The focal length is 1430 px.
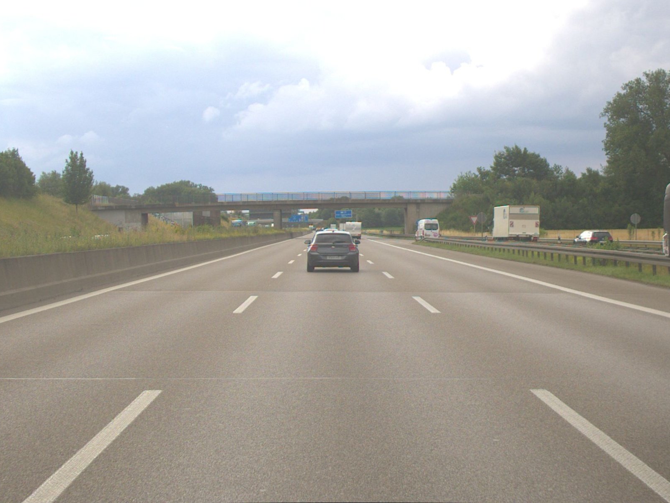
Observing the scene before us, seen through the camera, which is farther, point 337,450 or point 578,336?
point 578,336

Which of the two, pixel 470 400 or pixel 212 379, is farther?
pixel 212 379

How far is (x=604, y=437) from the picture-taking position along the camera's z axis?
10.2 m

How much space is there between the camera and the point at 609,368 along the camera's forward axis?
1529cm

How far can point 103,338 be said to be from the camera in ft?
62.8

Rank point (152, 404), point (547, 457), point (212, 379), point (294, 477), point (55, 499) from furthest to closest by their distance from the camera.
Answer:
point (212, 379), point (152, 404), point (547, 457), point (294, 477), point (55, 499)

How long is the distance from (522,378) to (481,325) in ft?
23.8

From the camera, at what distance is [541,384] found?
13.7 m

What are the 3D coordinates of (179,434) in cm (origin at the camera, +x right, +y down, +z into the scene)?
(-113, 132, 1042)

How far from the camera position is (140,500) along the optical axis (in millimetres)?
7924

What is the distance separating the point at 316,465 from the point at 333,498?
3.99 ft

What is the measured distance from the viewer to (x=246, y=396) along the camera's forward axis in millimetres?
12680

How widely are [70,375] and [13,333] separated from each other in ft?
19.5

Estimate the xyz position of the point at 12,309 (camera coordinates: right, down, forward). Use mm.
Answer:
(-5718, 1014, 25478)

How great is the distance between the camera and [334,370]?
14997mm

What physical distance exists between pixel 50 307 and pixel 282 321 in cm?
564

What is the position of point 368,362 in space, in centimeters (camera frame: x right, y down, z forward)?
(37, 121, 1581)

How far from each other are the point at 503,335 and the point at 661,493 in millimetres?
11479

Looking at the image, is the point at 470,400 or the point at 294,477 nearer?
the point at 294,477

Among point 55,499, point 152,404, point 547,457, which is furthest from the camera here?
point 152,404

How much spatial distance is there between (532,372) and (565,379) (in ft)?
2.20

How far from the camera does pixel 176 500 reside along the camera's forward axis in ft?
26.2

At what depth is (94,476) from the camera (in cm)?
857
